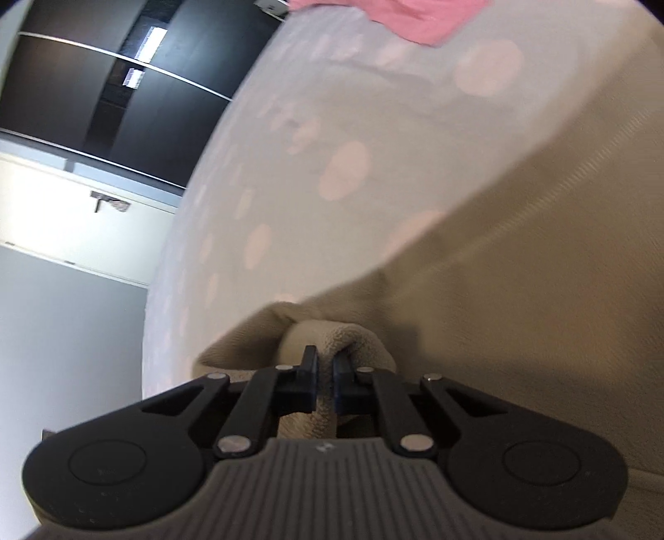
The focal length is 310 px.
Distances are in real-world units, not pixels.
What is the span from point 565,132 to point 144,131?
2.251 meters

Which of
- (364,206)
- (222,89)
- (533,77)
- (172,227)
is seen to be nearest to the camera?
(533,77)

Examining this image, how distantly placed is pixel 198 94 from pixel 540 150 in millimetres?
2097

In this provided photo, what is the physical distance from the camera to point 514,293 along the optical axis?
0.468 ft

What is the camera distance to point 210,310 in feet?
1.754

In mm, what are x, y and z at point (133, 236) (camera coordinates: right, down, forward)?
(-1517, -350, 2060)

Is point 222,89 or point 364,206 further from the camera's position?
point 222,89

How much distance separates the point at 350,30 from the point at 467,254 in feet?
1.628

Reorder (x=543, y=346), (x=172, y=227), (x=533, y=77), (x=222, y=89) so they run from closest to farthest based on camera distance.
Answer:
(x=543, y=346) < (x=533, y=77) < (x=172, y=227) < (x=222, y=89)

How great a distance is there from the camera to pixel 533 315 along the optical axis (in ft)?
0.435

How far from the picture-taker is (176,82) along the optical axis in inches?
59.64

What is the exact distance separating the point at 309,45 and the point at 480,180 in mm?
602

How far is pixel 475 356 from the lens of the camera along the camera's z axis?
0.157m

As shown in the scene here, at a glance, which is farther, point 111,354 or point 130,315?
point 130,315

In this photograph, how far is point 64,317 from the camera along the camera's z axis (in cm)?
164.2

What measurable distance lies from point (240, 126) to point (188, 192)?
1.600 feet

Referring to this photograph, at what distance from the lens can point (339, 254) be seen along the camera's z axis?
11.30 inches

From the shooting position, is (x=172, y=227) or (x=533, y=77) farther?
(x=172, y=227)

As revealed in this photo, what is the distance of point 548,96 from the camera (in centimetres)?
14.9

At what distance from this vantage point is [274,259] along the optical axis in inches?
15.14

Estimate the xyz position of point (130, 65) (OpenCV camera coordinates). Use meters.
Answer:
(-1.253, -1.364, 1.303)

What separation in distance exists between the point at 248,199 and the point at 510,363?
1.591 feet

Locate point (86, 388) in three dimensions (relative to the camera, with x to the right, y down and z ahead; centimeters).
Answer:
(-154.7, 67.9, 145.0)
